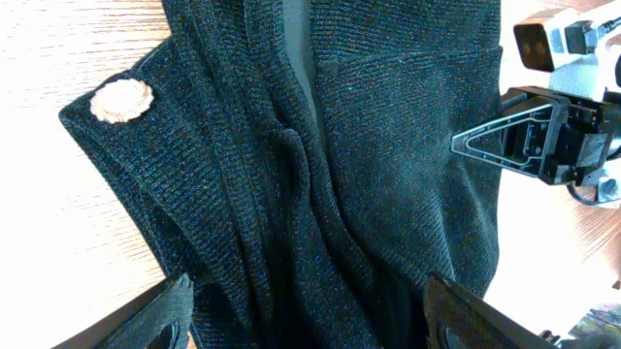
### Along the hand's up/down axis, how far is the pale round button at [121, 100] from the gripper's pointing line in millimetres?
40mm up relative to the gripper axis.

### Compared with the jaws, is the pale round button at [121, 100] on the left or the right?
Left.

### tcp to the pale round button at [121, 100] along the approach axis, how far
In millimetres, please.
Looks like 75mm.

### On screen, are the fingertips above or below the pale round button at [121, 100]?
In the photo, the fingertips are below the pale round button at [121, 100].

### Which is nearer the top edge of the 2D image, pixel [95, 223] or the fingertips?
Pixel [95, 223] is nearer the top of the 2D image than the fingertips.

